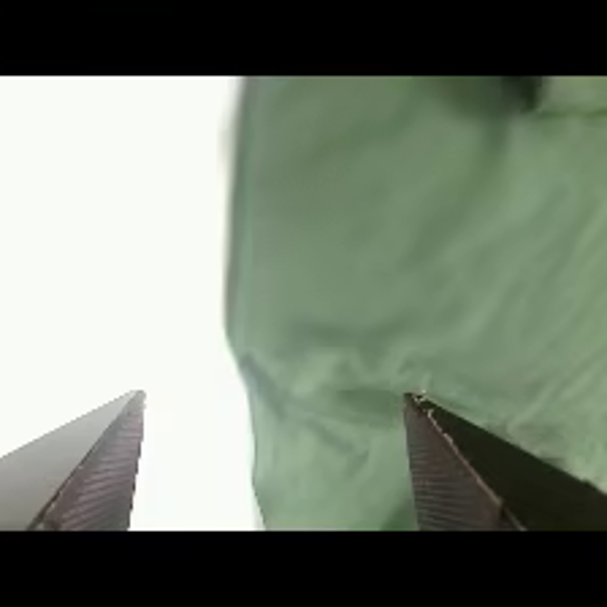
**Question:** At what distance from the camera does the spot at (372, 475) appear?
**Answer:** Somewhere near 348 mm.

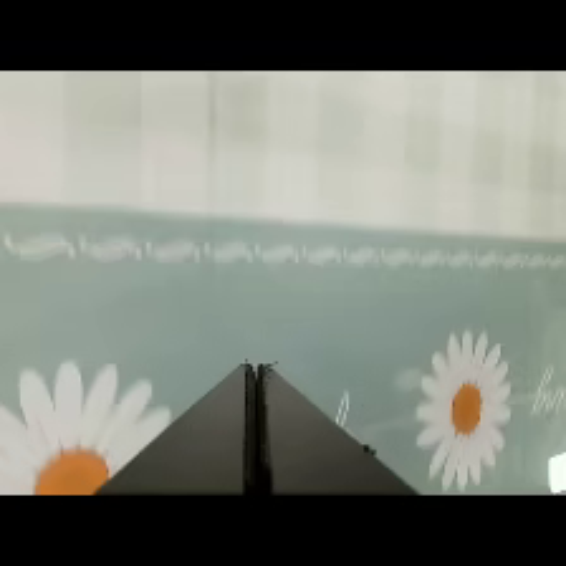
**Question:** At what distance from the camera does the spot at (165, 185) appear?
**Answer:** Somewhere near 321 mm.

